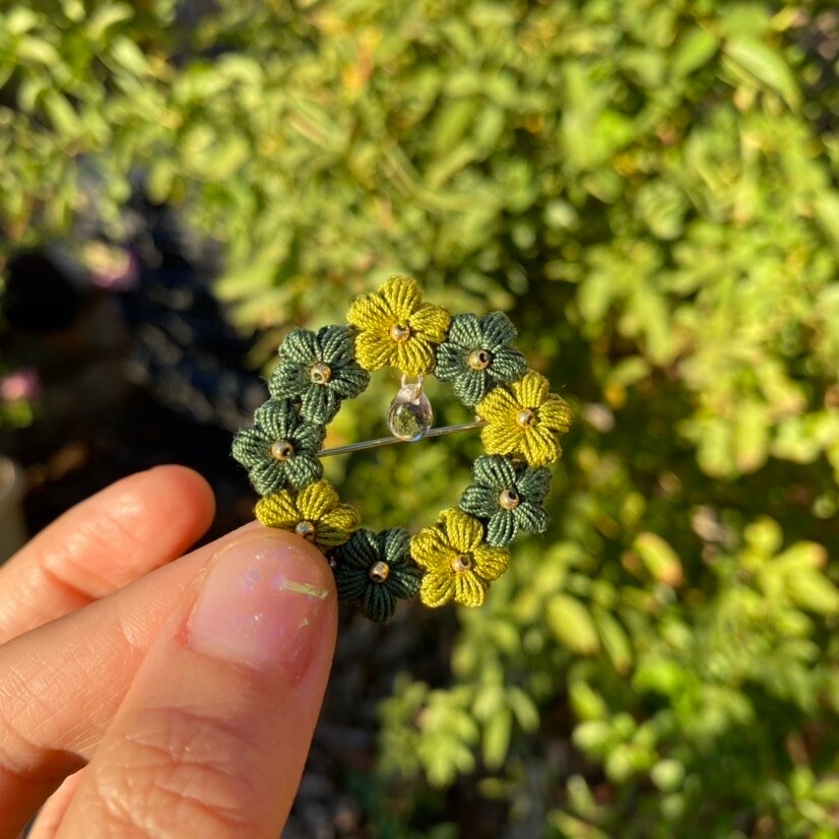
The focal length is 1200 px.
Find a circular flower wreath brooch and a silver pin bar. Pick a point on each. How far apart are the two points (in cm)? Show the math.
Circular flower wreath brooch: at (409, 418), depth ≈ 16.2 cm
Silver pin bar: at (396, 440), depth ≈ 16.6 cm
Difference across the image ≈ 0.3 cm
Depth difference = 16.6 − 16.2 = 0.4 cm
Straight-line distance = √(difference across the image² + depth difference²) = √(0.3² + 0.4²) = 0.5 cm
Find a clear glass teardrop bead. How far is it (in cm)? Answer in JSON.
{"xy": [409, 413], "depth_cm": 16.2}
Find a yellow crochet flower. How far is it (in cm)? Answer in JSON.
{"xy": [311, 514], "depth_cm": 16.1}
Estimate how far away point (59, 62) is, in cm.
21.2
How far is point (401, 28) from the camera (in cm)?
21.5
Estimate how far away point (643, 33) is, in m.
0.20
